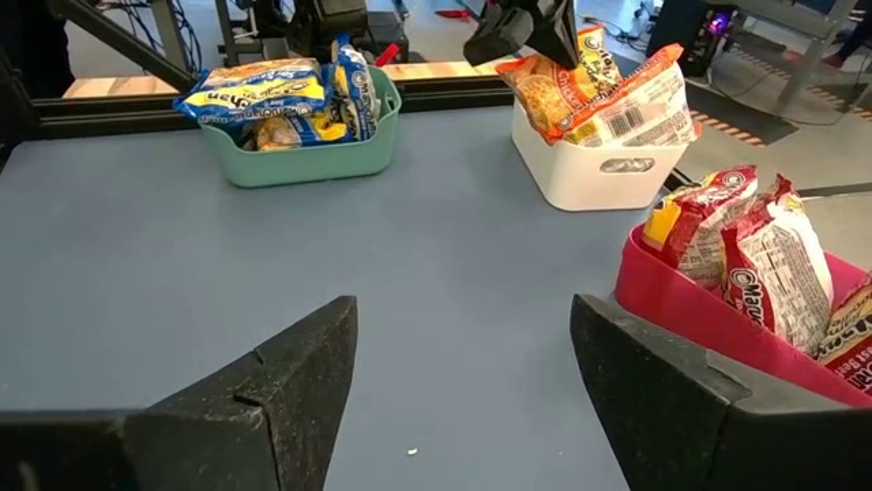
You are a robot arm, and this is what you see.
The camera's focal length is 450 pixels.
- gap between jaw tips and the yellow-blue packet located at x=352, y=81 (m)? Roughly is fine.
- around 0.39 metres
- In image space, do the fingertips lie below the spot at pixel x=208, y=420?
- no
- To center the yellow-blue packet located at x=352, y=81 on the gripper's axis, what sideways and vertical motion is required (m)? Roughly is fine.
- left 0.09 metres, up 0.05 metres
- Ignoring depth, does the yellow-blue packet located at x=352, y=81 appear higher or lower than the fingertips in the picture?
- higher
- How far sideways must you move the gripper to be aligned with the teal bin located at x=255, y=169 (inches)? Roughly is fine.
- left 7 inches
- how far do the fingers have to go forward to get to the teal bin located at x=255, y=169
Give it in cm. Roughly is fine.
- around 35 centimetres
